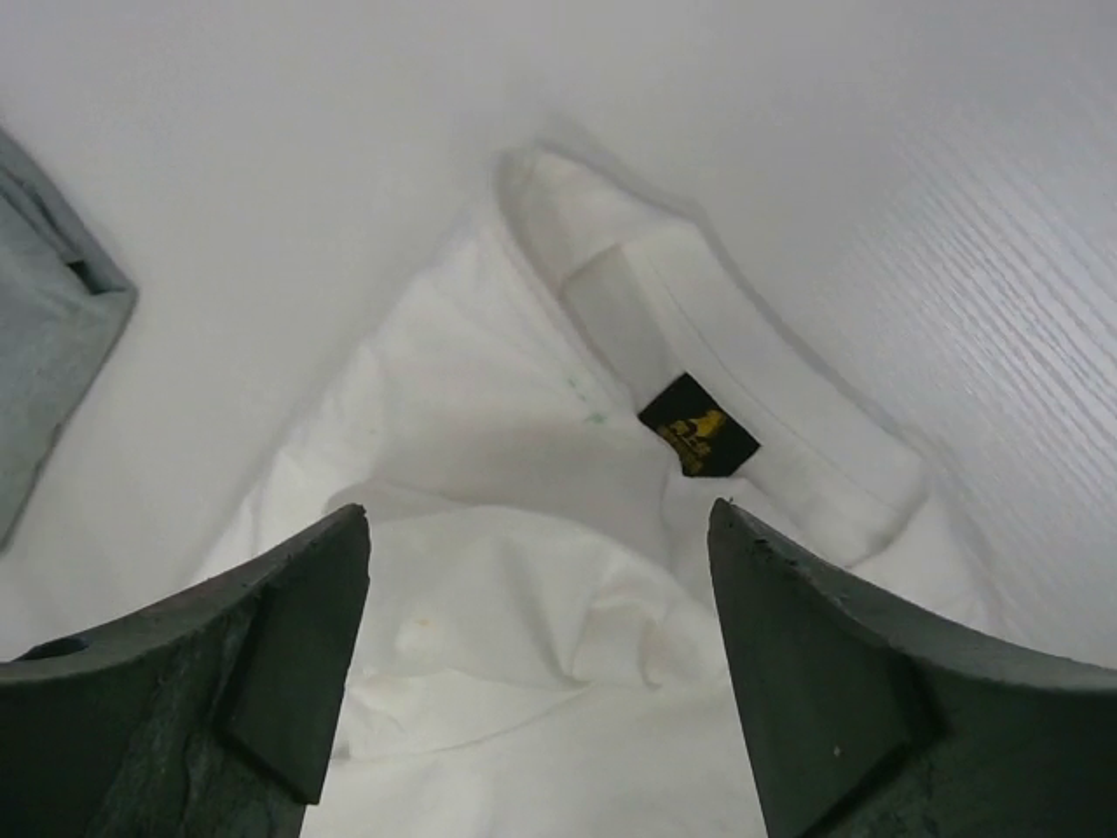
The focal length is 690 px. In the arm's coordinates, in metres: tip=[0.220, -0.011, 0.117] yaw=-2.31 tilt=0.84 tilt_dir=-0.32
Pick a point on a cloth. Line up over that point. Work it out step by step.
Cloth: pixel (494, 550)
Going straight down, the gripper lands at: (664, 449)
Gap right in the picture ≈ -0.050 m
Gap up in the picture ≈ -0.034 m
Picture right, in the arm's axes = (cos(yaw), sin(yaw)) = (cos(-2.31), sin(-2.31)) = (-0.674, -0.739)
Picture up, in the arm's axes = (-sin(yaw), cos(yaw)) = (0.739, -0.674)
Move = gap right · picture right + gap up · picture up = -0.050 · (-0.674, -0.739) + (-0.034) · (0.739, -0.674) = (0.009, 0.060) m
Goal = tip + move = (0.220, -0.011) + (0.009, 0.060) = (0.229, 0.049) m
Distance to move = √(0.009² + 0.060²) = 0.061 m
Lined up already (within 0.02 m)? 0.061 ≥ 0.02, so no
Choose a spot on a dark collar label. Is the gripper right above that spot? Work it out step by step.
Dark collar label: pixel (711, 446)
Going straight down, the gripper lands at: (664, 449)
Gap right in the picture ≈ 0.015 m
Gap up in the picture ≈ 0.001 m
Picture right, in the arm's axes = (cos(yaw), sin(yaw)) = (cos(-2.31), sin(-2.31)) = (-0.674, -0.739)
Picture up, in the arm's axes = (-sin(yaw), cos(yaw)) = (0.739, -0.674)
Move = gap right · picture right + gap up · picture up = 0.015 · (-0.674, -0.739) + 0.001 · (0.739, -0.674) = (-0.009, -0.012) m
Goal = tip + move = (0.220, -0.011) + (-0.009, -0.012) = (0.211, -0.023) m
Distance to move = √((-0.009)² + (-0.012)²) = 0.015 m
Lined up (within 0.02 m)? 0.015 < 0.02, so yes
